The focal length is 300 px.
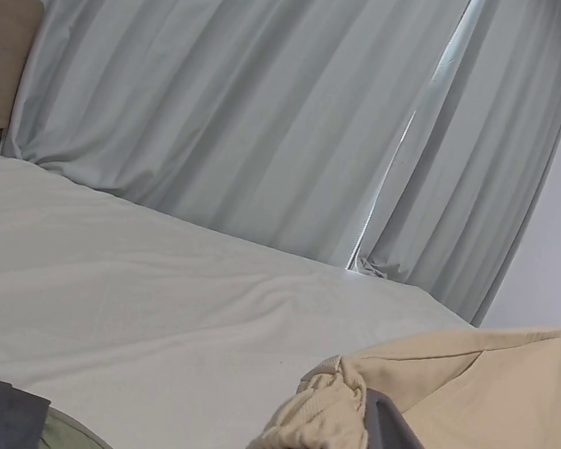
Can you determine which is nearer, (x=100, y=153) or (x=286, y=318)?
(x=286, y=318)

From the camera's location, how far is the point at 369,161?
1.235m

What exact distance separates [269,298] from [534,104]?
2.066 metres

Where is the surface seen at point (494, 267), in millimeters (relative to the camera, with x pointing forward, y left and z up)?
(1736, -1500, -298)

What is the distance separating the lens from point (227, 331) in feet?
1.614

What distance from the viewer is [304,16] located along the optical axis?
3.137ft

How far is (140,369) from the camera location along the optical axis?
0.330 meters

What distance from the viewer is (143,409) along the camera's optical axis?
0.276 metres

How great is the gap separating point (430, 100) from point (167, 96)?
1.113 meters

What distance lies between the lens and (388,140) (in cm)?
122.9

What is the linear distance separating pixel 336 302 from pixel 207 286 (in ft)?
1.303

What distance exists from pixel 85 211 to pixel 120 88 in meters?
0.416

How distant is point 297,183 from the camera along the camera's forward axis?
1.178 m

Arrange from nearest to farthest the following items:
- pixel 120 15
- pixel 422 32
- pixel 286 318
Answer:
1. pixel 286 318
2. pixel 120 15
3. pixel 422 32

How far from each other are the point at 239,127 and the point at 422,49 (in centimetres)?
89.3

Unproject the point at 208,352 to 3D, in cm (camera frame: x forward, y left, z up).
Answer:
(41.6, 11.1, -18.4)

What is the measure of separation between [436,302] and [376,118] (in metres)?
0.973

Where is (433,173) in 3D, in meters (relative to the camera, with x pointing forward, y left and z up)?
(1.322, -0.741, 0.261)

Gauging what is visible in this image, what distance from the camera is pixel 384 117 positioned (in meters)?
1.186

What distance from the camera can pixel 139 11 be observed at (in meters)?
0.812

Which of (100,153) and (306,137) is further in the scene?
(306,137)

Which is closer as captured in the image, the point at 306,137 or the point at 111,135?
the point at 111,135

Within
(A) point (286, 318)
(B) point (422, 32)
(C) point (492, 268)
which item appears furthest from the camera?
(C) point (492, 268)
